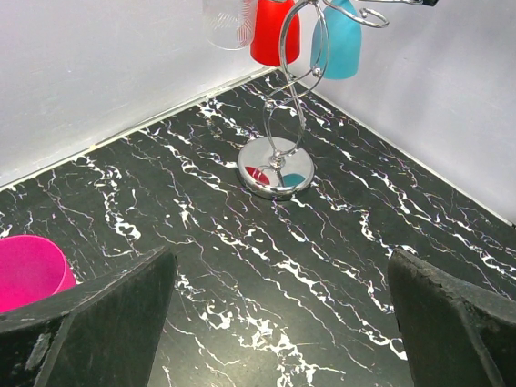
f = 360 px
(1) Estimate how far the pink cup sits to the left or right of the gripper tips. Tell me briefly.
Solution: Probably 25.1 cm left.
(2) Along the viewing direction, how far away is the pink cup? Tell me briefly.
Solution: Estimated at 35.7 cm.
